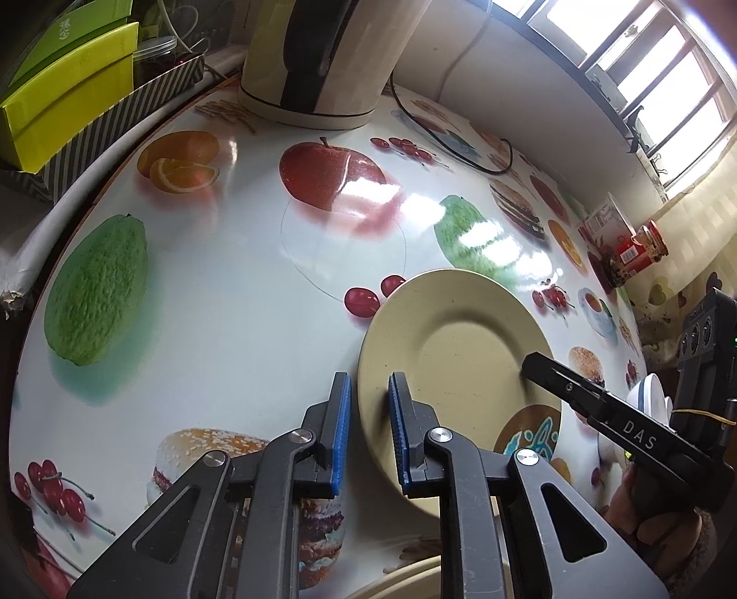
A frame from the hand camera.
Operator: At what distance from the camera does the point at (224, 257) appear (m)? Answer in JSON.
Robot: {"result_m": 0.136}
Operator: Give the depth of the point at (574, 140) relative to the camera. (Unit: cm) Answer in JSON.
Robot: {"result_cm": 36.5}
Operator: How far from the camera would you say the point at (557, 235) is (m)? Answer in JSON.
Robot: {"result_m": 0.314}
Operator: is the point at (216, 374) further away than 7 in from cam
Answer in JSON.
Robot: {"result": false}
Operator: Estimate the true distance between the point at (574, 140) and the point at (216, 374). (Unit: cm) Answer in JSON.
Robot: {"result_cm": 64.6}
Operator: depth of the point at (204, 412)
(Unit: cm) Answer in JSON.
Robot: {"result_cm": 10.5}
